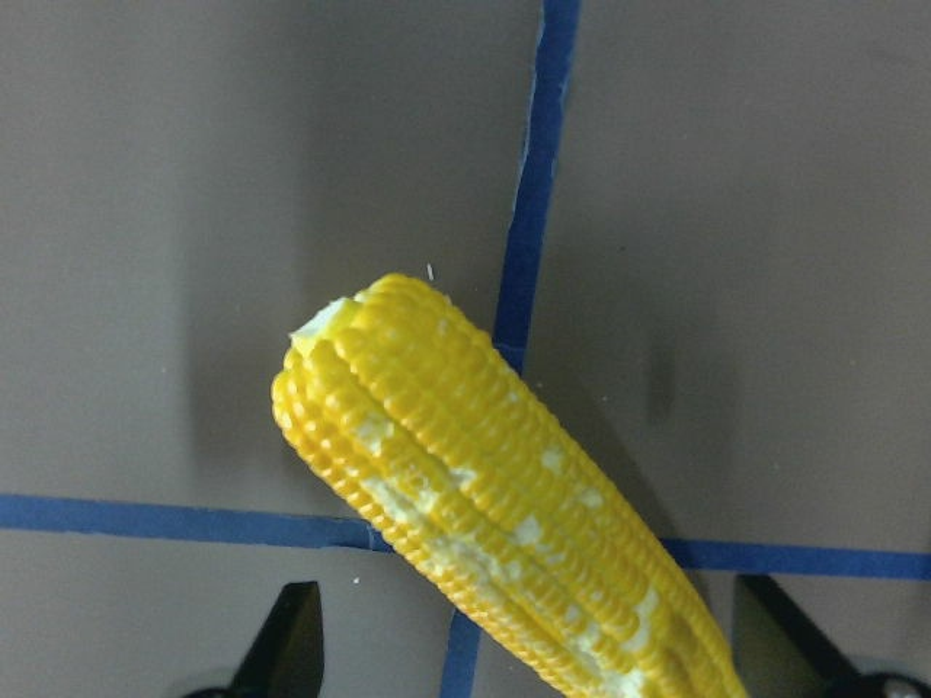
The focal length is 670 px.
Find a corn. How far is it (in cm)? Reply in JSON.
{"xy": [396, 399], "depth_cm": 13.6}
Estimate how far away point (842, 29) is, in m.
0.186
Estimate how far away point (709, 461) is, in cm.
20.7
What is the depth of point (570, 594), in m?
0.154
